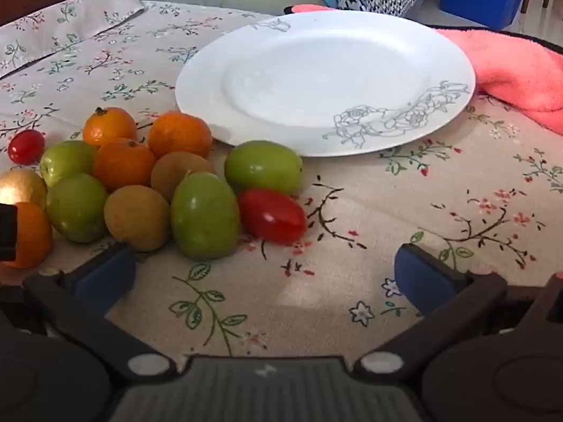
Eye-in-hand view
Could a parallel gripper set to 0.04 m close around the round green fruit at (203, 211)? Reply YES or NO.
YES
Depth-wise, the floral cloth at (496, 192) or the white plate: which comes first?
floral cloth
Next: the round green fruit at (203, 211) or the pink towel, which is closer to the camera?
round green fruit
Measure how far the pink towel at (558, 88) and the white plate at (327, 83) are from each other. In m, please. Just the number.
0.179
